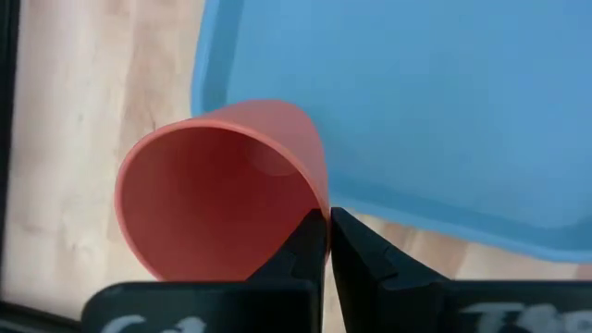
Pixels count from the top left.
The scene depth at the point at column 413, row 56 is 23 centimetres.
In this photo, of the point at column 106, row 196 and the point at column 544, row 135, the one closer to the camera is the point at column 544, row 135.
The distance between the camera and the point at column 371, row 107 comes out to 24 centimetres.
